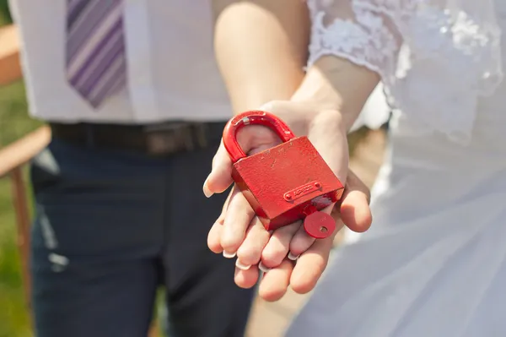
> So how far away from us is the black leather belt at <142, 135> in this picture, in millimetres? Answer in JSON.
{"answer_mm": 1629}
